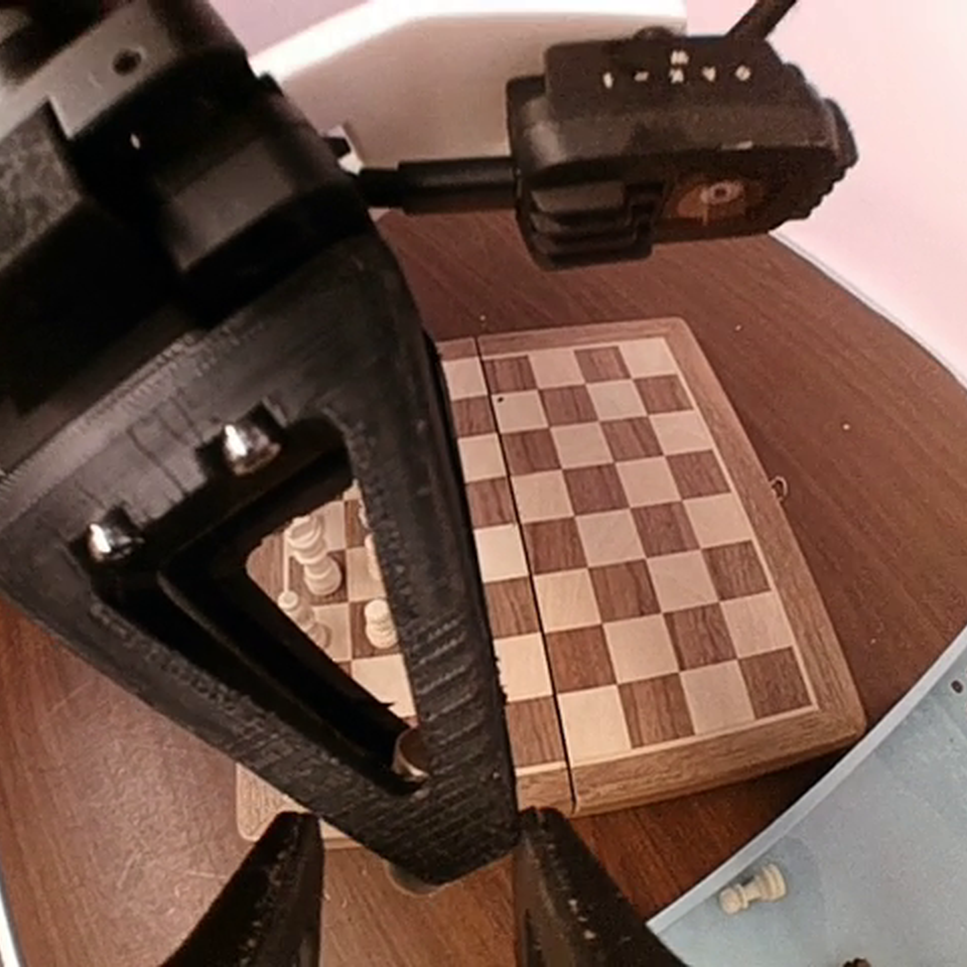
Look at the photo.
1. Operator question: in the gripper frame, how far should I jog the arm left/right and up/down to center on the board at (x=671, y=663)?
Right by 11.7 cm, down by 10.4 cm
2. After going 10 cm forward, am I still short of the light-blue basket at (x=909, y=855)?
Nope
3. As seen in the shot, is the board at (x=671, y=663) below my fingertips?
Nope
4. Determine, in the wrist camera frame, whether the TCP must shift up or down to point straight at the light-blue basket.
Down
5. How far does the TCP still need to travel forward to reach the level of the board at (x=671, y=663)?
Around 16.6 cm
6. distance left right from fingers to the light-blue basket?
Right by 23.2 cm
